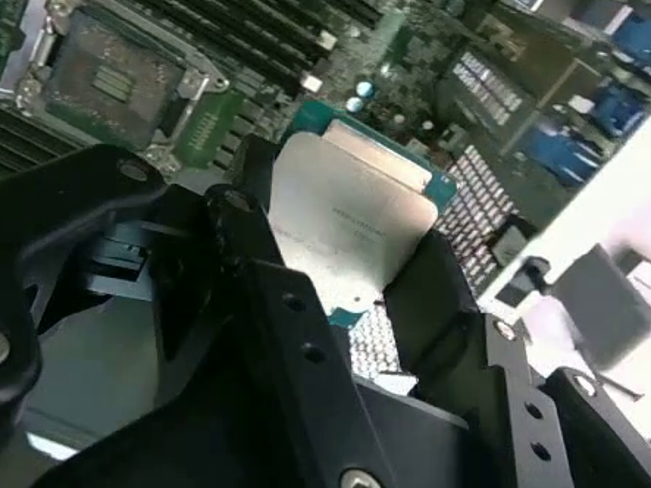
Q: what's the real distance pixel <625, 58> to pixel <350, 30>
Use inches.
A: Approx. 5.4 inches.
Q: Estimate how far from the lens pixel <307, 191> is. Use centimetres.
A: Approx. 14.1 centimetres.
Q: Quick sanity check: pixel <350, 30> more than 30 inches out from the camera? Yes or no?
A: No.
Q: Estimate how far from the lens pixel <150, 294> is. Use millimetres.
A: Approx. 106 millimetres.
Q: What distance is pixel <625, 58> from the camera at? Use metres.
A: Approx. 0.192 metres.
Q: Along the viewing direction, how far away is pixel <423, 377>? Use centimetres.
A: Approx. 12.6 centimetres.
